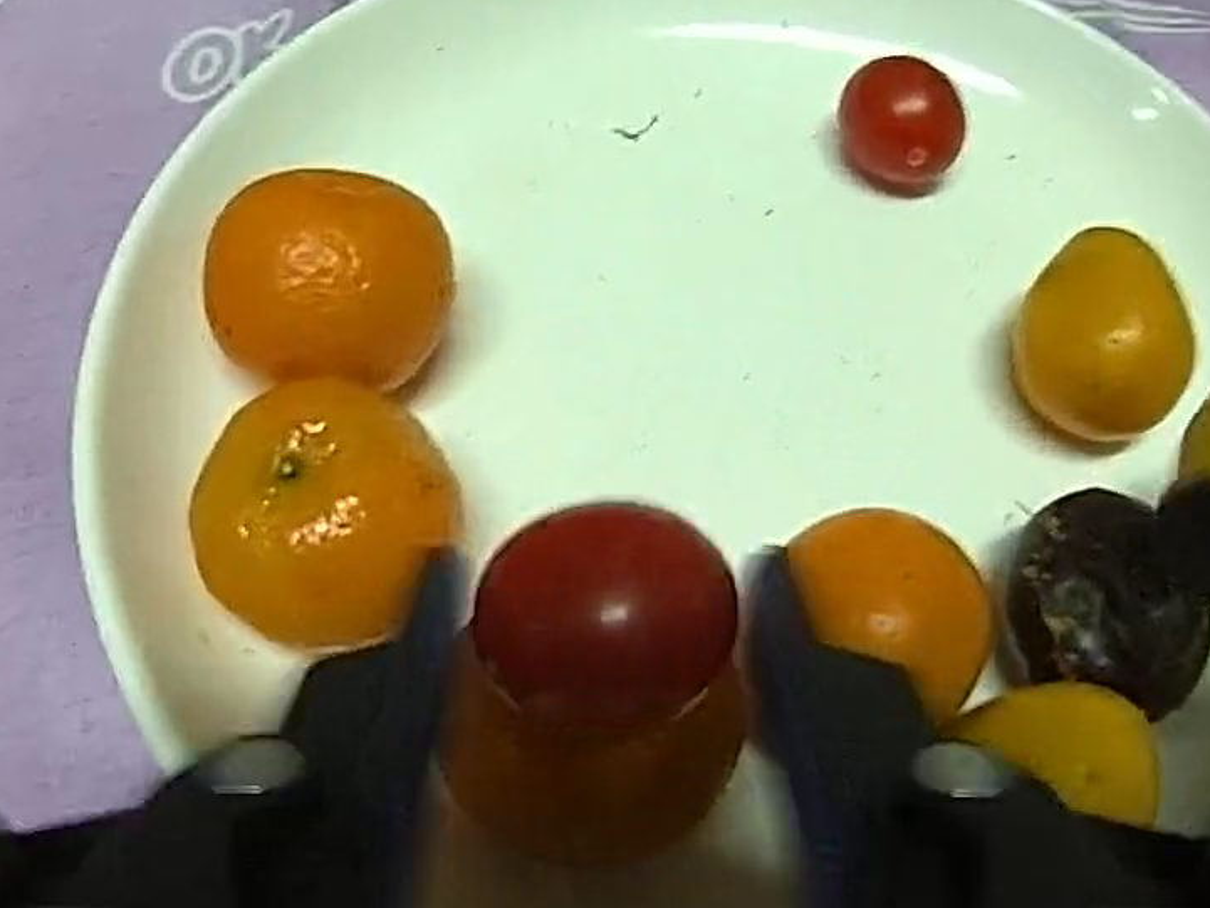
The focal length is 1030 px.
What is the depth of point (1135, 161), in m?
0.23
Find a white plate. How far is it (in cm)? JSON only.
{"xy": [687, 287], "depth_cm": 21.8}
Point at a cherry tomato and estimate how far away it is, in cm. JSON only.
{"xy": [905, 123], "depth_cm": 22.0}
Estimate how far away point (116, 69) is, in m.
0.26
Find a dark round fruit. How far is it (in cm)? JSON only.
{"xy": [1106, 606], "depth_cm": 14.7}
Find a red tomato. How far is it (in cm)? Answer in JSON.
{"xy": [603, 615], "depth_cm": 10.3}
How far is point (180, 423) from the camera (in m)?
0.17
